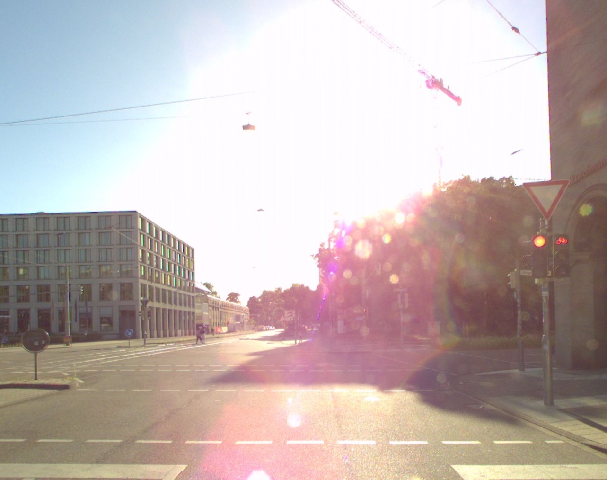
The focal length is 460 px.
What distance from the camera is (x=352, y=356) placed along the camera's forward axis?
2192cm

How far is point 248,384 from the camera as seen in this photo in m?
12.2

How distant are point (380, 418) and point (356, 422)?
0.55m

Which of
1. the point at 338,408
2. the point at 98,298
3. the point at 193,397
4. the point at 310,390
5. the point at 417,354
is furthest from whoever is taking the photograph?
the point at 98,298

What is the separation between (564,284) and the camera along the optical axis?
13.7 m

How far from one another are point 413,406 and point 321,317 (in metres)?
63.4

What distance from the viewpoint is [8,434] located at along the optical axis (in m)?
6.55

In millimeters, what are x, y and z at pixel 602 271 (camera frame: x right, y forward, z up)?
(8960, 13578, -923)

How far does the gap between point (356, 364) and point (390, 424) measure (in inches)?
434

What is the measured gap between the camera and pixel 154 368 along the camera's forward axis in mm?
16914

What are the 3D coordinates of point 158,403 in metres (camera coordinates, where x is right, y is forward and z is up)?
(-2.99, 9.07, -3.31)

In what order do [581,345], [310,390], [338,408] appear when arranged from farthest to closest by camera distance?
1. [581,345]
2. [310,390]
3. [338,408]

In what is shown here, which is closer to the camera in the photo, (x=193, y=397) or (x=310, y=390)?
(x=193, y=397)

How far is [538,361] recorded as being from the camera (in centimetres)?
1724

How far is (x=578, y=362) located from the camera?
1290cm

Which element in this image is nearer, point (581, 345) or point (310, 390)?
point (310, 390)

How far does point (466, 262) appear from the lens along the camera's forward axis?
42.0m

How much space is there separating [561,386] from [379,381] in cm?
464

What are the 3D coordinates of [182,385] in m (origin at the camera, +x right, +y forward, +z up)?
(-3.29, 12.06, -3.87)

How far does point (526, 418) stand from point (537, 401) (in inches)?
58.7

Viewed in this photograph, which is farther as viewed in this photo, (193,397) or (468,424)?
(193,397)

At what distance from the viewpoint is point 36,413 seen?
8214mm

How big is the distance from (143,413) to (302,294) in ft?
223
